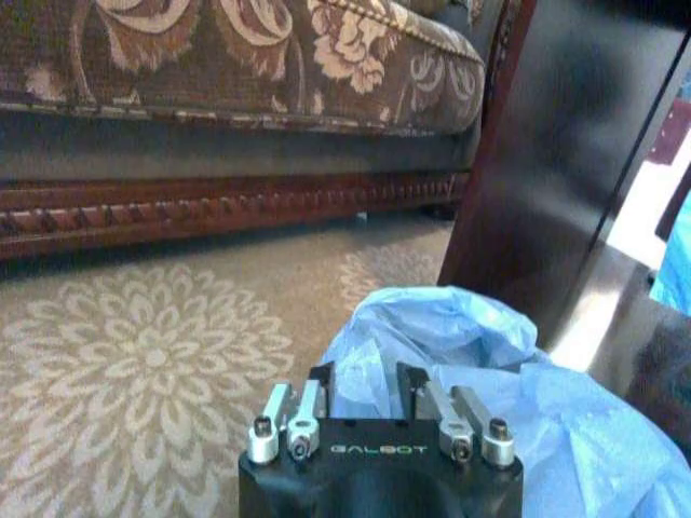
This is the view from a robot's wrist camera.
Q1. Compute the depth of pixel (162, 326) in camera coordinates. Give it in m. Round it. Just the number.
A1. 0.60

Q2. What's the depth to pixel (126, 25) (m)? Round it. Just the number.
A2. 0.45

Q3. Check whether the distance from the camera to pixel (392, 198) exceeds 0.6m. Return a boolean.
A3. True

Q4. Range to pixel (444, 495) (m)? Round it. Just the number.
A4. 0.11

